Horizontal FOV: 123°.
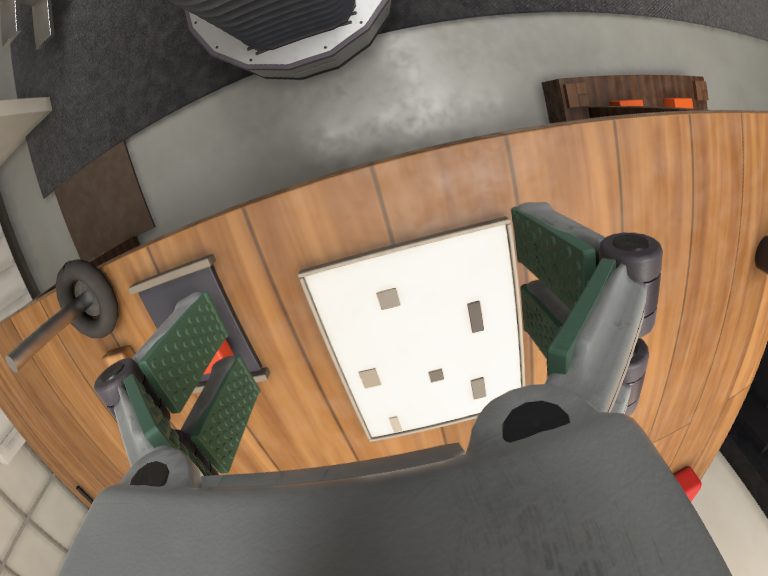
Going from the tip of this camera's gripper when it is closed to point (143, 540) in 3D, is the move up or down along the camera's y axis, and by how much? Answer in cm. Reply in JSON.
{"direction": "down", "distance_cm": 2.3}

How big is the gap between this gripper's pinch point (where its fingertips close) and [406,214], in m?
0.244

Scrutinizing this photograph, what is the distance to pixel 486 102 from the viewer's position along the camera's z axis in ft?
3.446

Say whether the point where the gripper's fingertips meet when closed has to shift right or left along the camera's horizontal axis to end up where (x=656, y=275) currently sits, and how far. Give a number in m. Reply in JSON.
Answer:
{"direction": "right", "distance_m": 0.065}

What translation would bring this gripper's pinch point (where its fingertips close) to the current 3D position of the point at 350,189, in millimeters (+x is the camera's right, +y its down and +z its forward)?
(-28, -106, 215)

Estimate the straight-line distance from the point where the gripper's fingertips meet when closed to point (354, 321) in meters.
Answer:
0.270

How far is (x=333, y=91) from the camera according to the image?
102.7cm

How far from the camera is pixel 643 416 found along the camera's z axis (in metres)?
0.521

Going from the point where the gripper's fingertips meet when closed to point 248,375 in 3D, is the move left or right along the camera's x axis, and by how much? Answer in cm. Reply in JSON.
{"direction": "left", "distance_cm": 5.1}

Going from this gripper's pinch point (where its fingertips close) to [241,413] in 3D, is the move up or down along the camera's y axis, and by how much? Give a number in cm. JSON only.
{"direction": "down", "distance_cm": 3.9}

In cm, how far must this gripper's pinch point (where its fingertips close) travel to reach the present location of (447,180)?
25.3

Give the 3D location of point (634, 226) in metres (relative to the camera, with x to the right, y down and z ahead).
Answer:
(0.313, -0.077, 0.365)

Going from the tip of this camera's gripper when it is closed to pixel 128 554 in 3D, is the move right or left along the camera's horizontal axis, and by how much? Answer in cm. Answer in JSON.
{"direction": "left", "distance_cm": 2.6}

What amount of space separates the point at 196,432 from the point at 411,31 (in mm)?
1228

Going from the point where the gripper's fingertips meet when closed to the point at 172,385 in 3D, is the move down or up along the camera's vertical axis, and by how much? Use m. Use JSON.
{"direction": "down", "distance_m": 0.020}

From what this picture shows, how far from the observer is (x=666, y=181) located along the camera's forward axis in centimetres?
34.0

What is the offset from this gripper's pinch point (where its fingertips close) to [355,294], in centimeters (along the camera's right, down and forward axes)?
(-2.5, -0.1, 25.3)

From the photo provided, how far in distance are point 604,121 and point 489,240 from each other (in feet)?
0.643

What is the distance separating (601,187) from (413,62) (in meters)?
0.905

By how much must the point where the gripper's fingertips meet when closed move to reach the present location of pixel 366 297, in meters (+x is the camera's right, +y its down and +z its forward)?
(-0.014, 0.002, 0.255)
